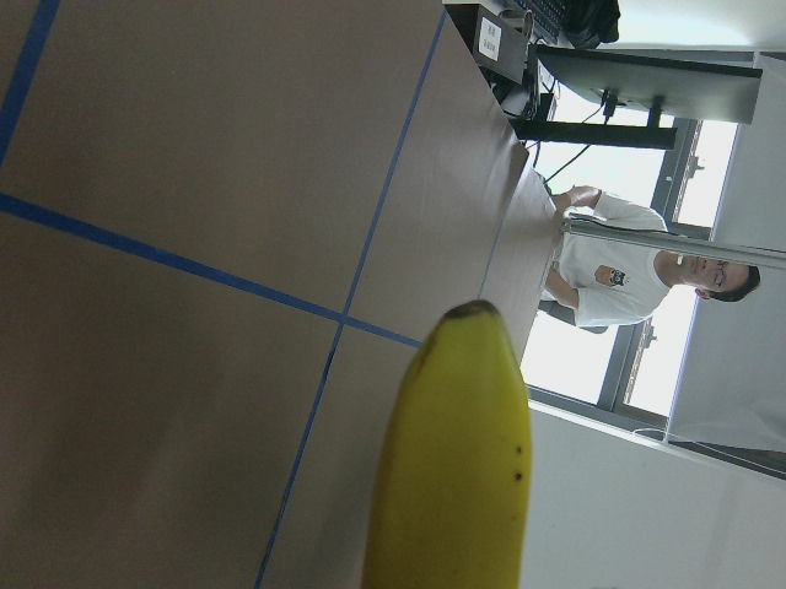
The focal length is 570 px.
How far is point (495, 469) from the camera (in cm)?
12.9
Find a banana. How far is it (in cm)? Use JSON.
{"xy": [451, 491], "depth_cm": 12.6}
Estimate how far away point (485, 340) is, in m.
0.134
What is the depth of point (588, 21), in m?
1.354
